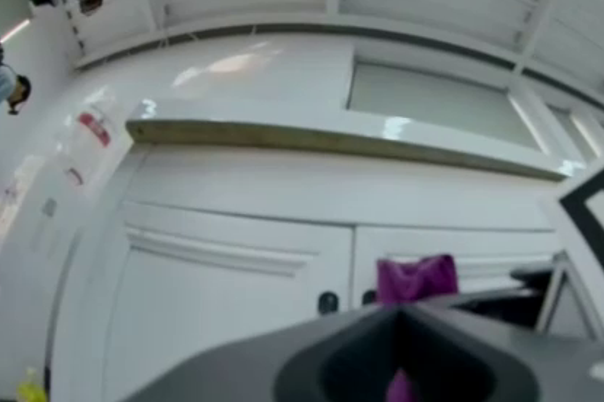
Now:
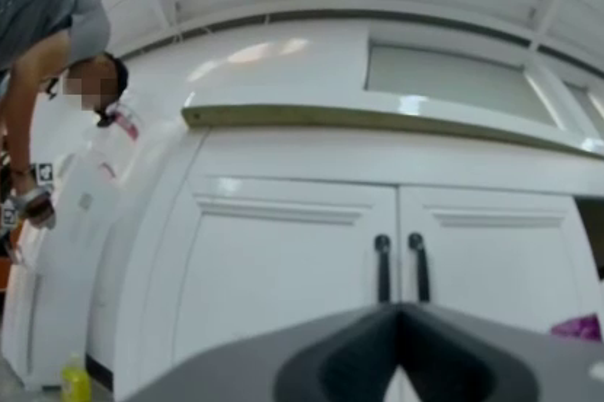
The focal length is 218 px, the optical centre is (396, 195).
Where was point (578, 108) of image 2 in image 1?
[561, 131]
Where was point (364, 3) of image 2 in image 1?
[352, 20]
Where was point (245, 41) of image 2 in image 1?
[229, 51]
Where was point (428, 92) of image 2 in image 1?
[411, 114]
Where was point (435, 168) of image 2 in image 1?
[403, 203]
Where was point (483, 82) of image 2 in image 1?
[467, 103]
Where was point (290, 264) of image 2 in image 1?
[218, 320]
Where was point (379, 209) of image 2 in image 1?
[328, 256]
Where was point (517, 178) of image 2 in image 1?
[501, 214]
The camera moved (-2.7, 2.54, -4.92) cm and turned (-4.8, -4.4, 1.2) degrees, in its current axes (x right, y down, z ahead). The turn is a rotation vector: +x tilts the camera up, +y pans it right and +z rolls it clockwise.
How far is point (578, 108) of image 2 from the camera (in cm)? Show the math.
In image 1: (561, 131)
Lens distortion: too large to triangulate
Depth ≈ 145.8 cm
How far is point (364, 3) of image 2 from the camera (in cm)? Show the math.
In image 1: (352, 20)
Lens distortion: too large to triangulate
Depth ≈ 152.9 cm
